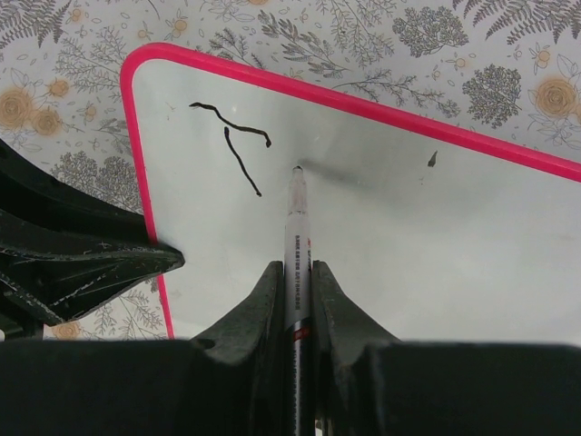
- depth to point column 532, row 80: 379 mm
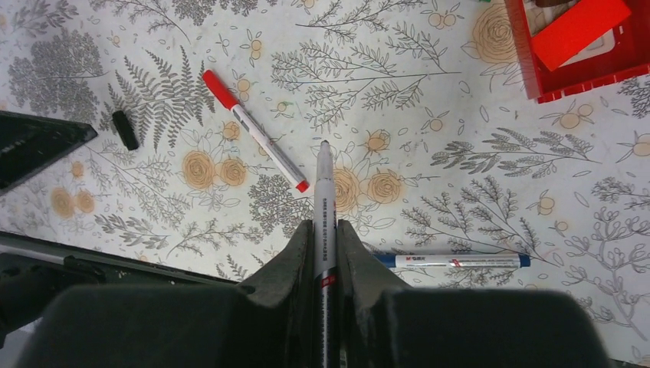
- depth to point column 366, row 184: 283 mm
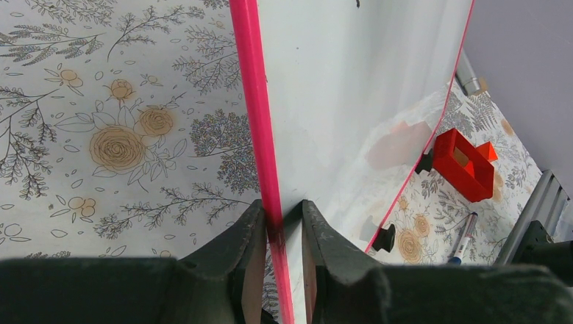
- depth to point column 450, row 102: 579 mm
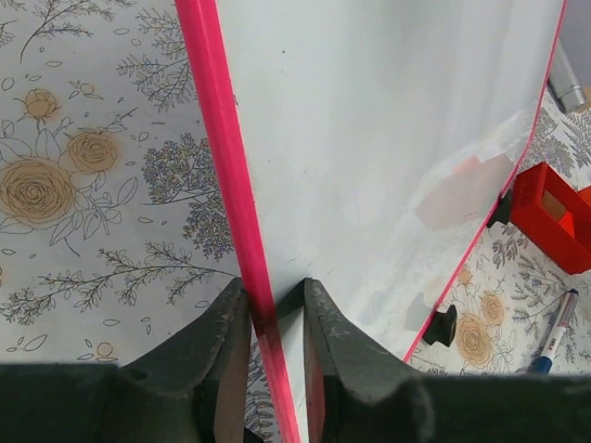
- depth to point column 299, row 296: 146 mm
